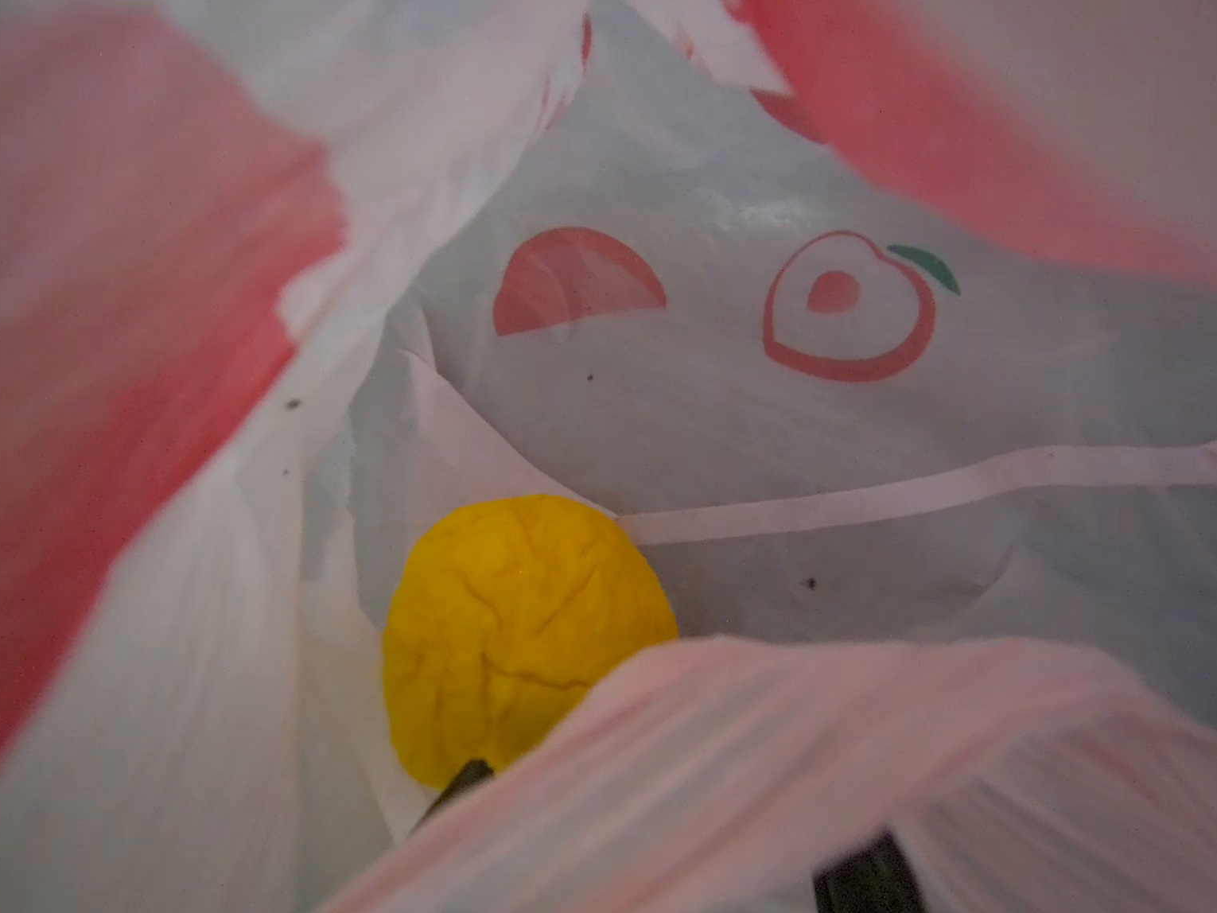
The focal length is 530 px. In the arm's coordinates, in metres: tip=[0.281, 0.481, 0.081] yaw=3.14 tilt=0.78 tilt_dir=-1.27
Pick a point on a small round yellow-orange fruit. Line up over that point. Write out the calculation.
Small round yellow-orange fruit: at (519, 627)
Where the gripper would land: (709, 729)
Offset right in the image ≈ -0.028 m
Offset up in the image ≈ 0.025 m
Image right, in the arm's axes = (cos(yaw), sin(yaw)) = (cos(3.14), sin(3.14)) = (-1.000, 0.002)
Image up, in the arm's axes = (-sin(yaw), cos(yaw)) = (-0.002, -1.000)
Move = offset right · image right + offset up · image up = -0.028 · (-1.000, 0.002) + 0.025 · (-0.002, -1.000) = (0.028, -0.025) m
Goal = tip + move = (0.281, 0.481) + (0.028, -0.025) = (0.309, 0.456) m
Distance to move = √(0.028² + (-0.025)²) = 0.038 m
Lined up before the move (within 0.02 m)? 0.038 ≥ 0.02, so no
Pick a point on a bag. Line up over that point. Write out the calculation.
Bag: at (750, 413)
Where the gripper would land: (709, 729)
Offset right in the image ≈ 0.016 m
Offset up in the image ≈ 0.085 m
Image right, in the arm's axes = (cos(yaw), sin(yaw)) = (cos(3.14), sin(3.14)) = (-1.000, 0.002)
Image up, in the arm's axes = (-sin(yaw), cos(yaw)) = (-0.002, -1.000)
Move = offset right · image right + offset up · image up = 0.016 · (-1.000, 0.002) + 0.085 · (-0.002, -1.000) = (-0.016, -0.085) m
Goal = tip + move = (0.281, 0.481) + (-0.016, -0.085) = (0.265, 0.396) m
Distance to move = √((-0.016)² + (-0.085)²) = 0.086 m
Lined up before the move (within 0.02 m)? 0.086 ≥ 0.02, so no
